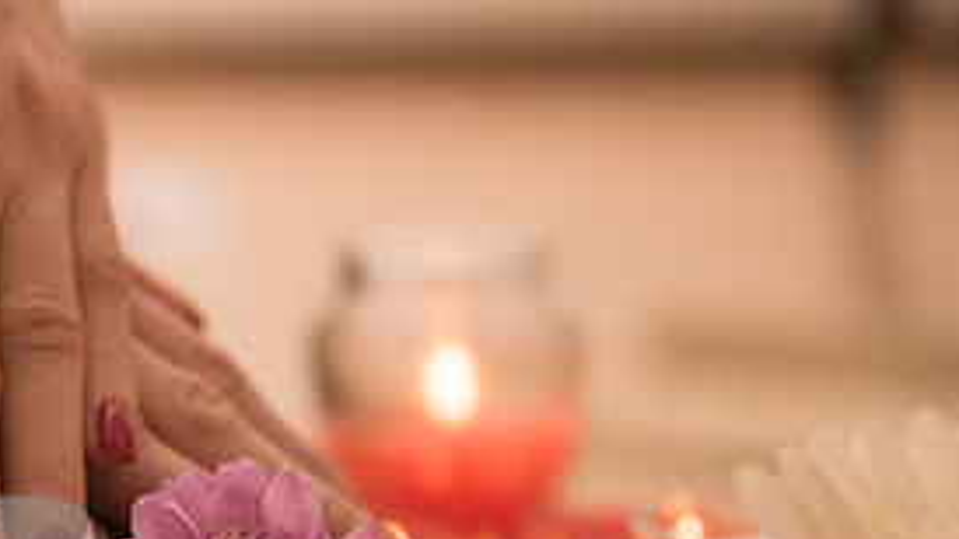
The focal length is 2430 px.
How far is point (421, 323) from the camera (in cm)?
67.6
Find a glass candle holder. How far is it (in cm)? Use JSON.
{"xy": [449, 376], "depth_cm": 66.8}
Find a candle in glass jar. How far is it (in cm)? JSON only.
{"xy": [456, 446], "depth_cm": 66.2}
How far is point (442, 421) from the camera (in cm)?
66.7
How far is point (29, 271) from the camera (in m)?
0.46
